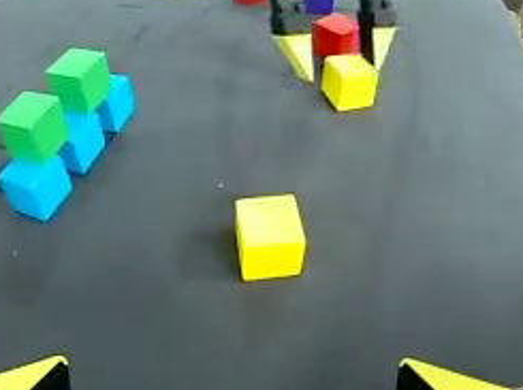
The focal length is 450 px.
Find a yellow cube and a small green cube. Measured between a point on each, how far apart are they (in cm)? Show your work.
Yellow cube: at (270, 235), depth ≈ 21.1 cm
Small green cube: at (80, 75), depth ≈ 25.5 cm
Difference in the image plane ≈ 14.4 cm
Depth difference = 25.5 - 21.1 = 4.4 cm
Straight-line distance = √(difference in the image plane² + depth difference²) = √(14.4² + 4.4²) = 15.1 cm
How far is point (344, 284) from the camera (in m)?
0.225
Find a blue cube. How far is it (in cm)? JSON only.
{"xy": [37, 190], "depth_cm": 24.1}
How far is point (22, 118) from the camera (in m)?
0.230
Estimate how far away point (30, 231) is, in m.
0.252
